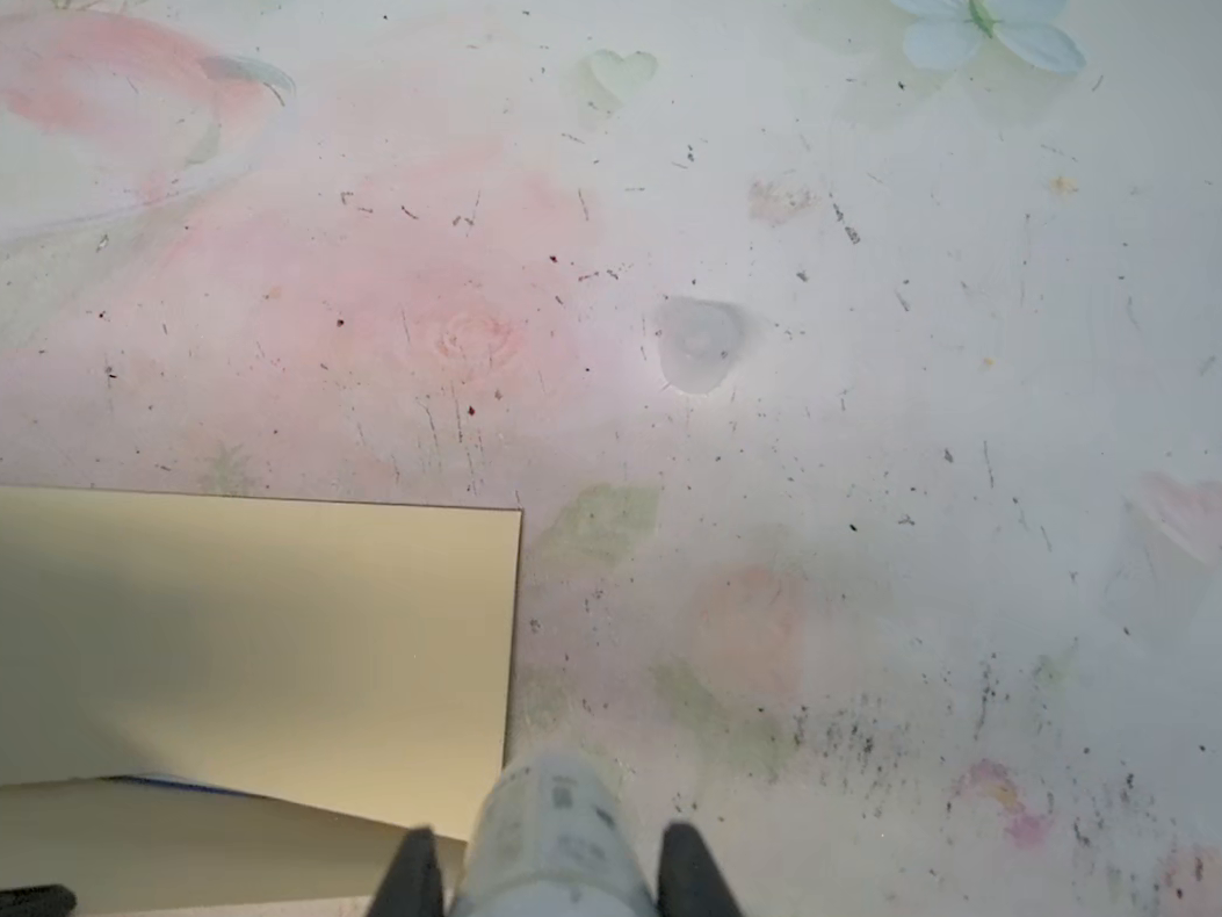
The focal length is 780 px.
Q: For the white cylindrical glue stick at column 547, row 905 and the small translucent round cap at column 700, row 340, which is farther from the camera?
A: the small translucent round cap
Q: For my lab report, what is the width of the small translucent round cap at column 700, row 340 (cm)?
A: roughly 3.7 cm
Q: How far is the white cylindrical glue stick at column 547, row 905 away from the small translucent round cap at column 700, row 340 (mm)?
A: roughly 274 mm
